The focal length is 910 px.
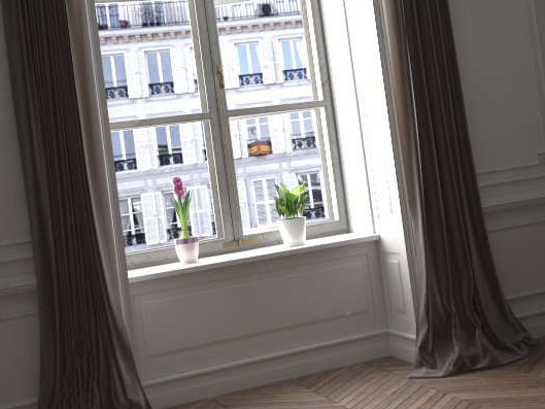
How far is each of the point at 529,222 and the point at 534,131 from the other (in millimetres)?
524

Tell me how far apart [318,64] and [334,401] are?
6.68 ft

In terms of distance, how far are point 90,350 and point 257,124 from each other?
433 centimetres

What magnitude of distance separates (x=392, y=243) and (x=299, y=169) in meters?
3.37

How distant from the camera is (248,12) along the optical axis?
8.23m

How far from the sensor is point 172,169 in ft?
26.6

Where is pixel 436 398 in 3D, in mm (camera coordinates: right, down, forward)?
(756, 886, 4257)

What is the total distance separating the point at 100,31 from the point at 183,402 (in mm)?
4082

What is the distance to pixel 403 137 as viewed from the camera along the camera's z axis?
478 centimetres

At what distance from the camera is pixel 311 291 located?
5094mm

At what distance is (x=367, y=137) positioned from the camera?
514 cm

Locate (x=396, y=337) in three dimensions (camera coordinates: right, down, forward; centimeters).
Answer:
(69, 74, 515)

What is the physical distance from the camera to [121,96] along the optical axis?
795 centimetres

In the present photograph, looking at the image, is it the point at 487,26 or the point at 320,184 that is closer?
the point at 487,26

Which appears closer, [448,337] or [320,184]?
[448,337]

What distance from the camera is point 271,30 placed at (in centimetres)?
826

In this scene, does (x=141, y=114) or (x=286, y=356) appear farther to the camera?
(x=141, y=114)

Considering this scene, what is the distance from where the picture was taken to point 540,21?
5.20 m

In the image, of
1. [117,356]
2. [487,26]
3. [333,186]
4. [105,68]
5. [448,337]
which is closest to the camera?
[117,356]

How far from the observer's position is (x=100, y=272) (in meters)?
4.28

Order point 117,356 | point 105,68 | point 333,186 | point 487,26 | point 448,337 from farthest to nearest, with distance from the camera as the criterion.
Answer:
point 105,68 → point 333,186 → point 487,26 → point 448,337 → point 117,356

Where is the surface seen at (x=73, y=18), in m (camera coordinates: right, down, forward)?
(-0.92, -0.86, 4.20)

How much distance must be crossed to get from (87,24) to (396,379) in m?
2.33
